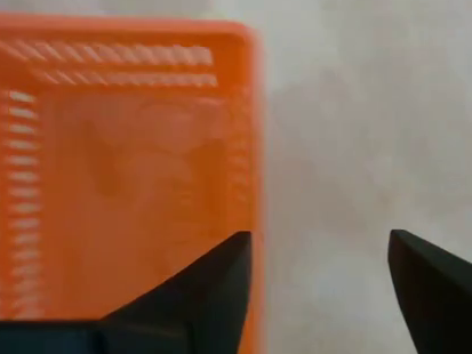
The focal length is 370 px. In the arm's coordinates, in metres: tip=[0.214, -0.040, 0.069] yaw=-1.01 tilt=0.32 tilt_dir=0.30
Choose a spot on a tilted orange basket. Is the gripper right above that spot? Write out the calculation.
Tilted orange basket: pixel (88, 167)
Spot straight below the gripper: (291, 210)
Gap right in the image ≈ -0.098 m
Gap up in the image ≈ 0.023 m
Image right, in the arm's axes = (cos(yaw), sin(yaw)) = (cos(-1.01), sin(-1.01)) = (0.532, -0.847)
Image up, in the arm's axes = (-sin(yaw), cos(yaw)) = (0.847, 0.532)
Move = gap right × image right + gap up × image up = -0.098 × (0.532, -0.847) + 0.023 × (0.847, 0.532) = (-0.033, 0.095) m
Target = tip + move = (0.214, -0.040) + (-0.033, 0.095) = (0.181, 0.055) m
Length of the move = √((-0.033)² + 0.095²) = 0.101 m
Lined up (within 0.02 m)? 0.101 ≥ 0.02, so no
